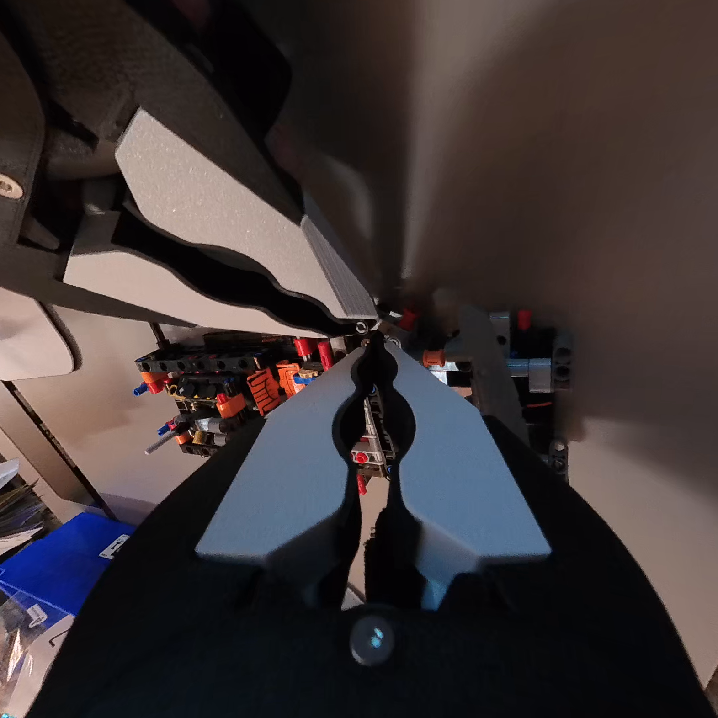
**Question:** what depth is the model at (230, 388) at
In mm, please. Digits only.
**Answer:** 196

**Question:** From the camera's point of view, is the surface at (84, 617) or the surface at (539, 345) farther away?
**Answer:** surface at (539, 345)

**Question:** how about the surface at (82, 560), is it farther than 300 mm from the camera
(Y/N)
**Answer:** Y

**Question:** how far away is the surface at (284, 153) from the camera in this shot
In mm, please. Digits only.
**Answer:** 163

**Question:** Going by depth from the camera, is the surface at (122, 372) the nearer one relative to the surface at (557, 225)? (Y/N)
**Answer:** N

